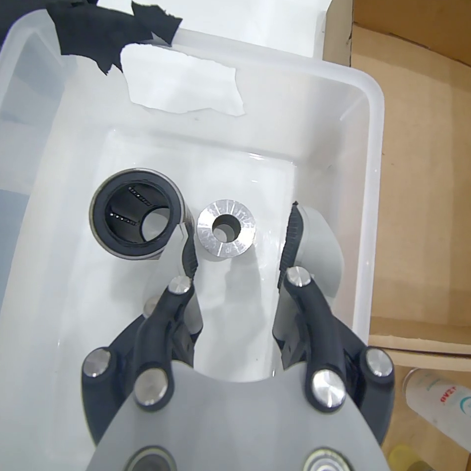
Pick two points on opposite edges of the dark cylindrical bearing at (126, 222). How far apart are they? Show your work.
Physical span ≈ 5.1 cm
Endpoints: (101, 244), (173, 183)
Span in the image = √((173 - 101)² + (244 - 183)²) = 94 px
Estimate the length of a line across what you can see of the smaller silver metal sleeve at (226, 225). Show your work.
Physical span ≈ 3.8 cm
Endpoints: (226, 199), (226, 257)
Span in the image = 257 - 199 = 58 px
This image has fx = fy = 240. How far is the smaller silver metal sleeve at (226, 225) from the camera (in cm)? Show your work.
Distance from the camera = focal length · physical span / span in the image = 240 · 3.8 / 58 = 15.7 cm
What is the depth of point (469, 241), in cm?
23.4
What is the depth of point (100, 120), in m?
0.196
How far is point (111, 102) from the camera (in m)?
0.172
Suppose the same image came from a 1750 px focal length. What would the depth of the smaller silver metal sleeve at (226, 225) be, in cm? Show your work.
Distance from the camera = focal length · physical span / span in the image = 1750 · 3.8 / 58 = 114.7 cm
